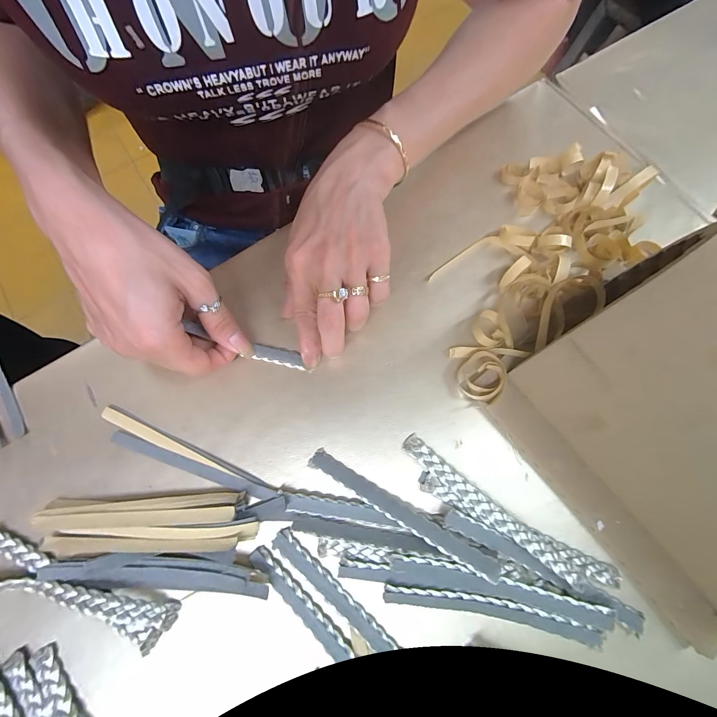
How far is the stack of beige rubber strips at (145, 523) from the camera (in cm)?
20.9
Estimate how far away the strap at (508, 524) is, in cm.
20.8
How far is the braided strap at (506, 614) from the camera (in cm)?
19.7
